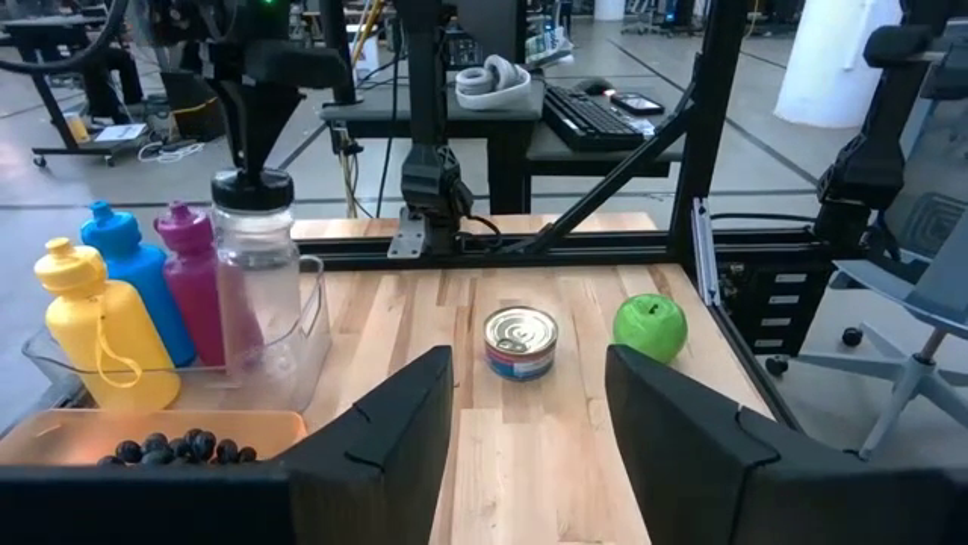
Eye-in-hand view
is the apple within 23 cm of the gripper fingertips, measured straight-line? No
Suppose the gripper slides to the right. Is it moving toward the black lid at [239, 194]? No
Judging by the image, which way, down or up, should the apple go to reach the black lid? Up
